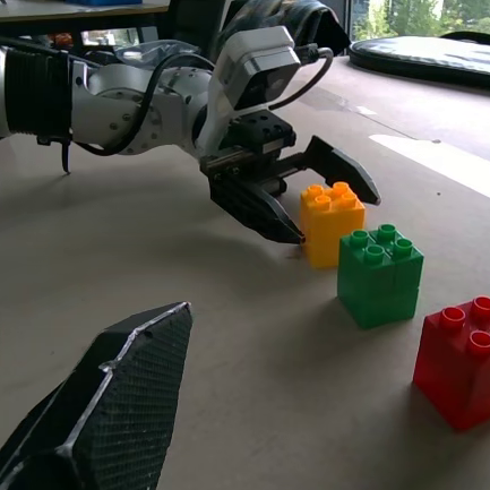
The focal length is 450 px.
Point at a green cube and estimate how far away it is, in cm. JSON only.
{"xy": [380, 264], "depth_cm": 21.0}
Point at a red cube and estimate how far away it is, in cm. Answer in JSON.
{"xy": [464, 375], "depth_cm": 16.1}
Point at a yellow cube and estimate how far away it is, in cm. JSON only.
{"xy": [331, 213], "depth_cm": 25.2}
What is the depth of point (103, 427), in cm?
6.3
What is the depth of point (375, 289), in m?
0.212
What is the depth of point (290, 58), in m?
0.274
